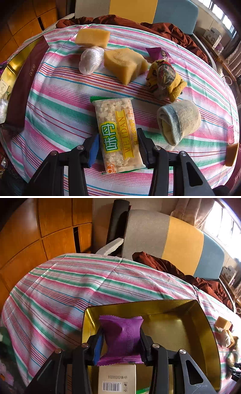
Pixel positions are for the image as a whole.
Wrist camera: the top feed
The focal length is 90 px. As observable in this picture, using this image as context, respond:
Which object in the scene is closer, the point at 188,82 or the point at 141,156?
the point at 141,156

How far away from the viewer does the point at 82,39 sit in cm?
13.5

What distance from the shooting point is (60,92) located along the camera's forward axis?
0.136 metres

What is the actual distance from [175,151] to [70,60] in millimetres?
267

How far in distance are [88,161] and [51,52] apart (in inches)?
11.03

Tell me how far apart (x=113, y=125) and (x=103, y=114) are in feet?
0.059

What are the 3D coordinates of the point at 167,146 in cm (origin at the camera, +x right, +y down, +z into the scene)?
(7.5, 6.3, 11.9)

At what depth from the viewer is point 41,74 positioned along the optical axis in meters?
0.151

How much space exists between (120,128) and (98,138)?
0.094 ft

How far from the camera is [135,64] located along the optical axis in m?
0.126

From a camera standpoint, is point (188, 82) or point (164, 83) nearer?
point (164, 83)

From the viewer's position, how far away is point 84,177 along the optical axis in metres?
0.047

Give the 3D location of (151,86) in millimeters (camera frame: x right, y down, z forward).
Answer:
(53, -31, 140)

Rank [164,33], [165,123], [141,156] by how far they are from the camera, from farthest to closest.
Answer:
[164,33] → [165,123] → [141,156]

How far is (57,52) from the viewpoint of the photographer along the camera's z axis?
0.180m

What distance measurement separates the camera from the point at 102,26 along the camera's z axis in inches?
9.14

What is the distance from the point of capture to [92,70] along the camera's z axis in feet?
0.442
